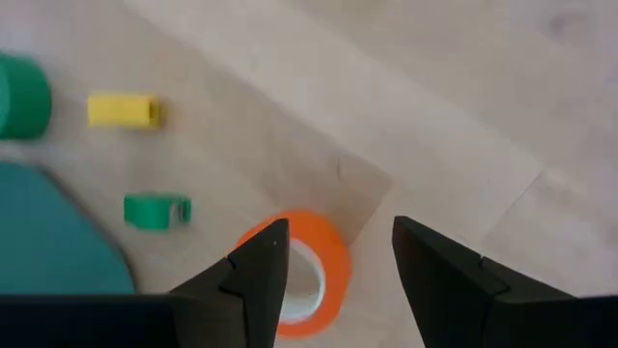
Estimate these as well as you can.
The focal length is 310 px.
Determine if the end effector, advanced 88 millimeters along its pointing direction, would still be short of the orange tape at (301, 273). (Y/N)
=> N
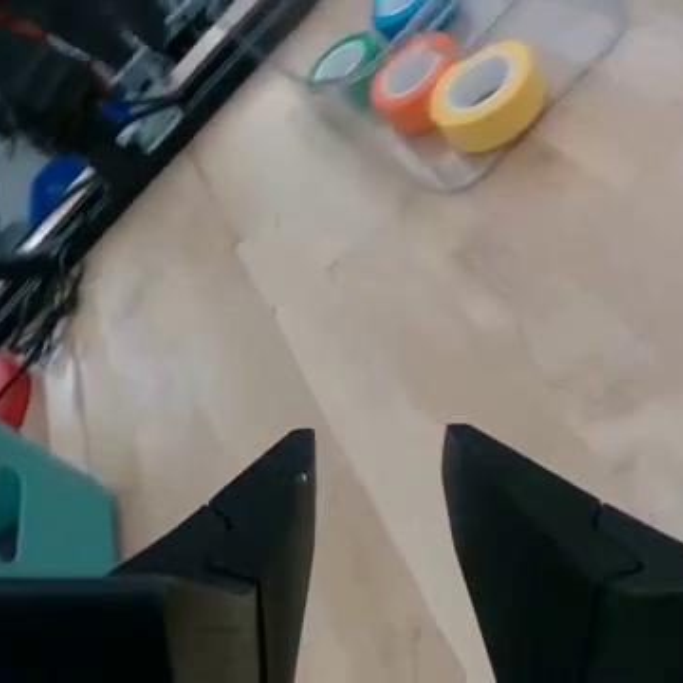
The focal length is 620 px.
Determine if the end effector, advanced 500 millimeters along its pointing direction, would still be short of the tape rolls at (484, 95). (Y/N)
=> N
